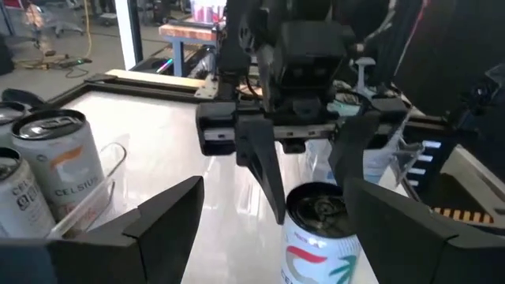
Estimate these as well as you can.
Question: To aim straight at the soda can @ (27, 221), how far up or down in the tool frame should the gripper travel, in centimeters? Leave out the unit. Use signs: + is up.
Answer: -6.0

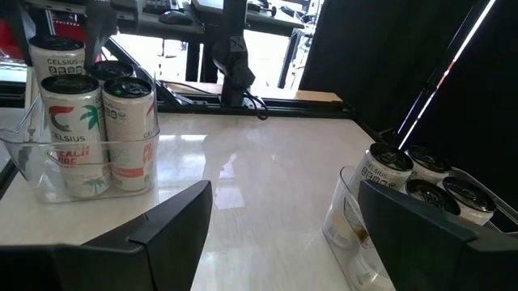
Question: To aim straight at the soda can @ (107, 69), how far up or down in the tool frame should the gripper travel, in centimeters? Leave out the unit. Positive means up.
Answer: 3.0

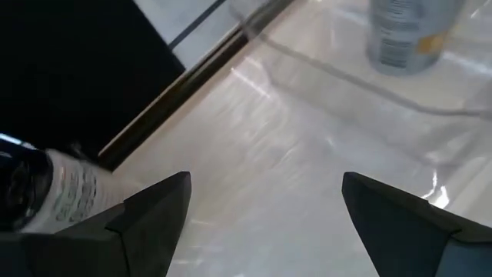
Question: To aim straight at the can @ (412, 23), how far up or down in the tool frame should the gripper travel, in centimeters? Leave out the unit. Count up as positive.
Answer: 7.8

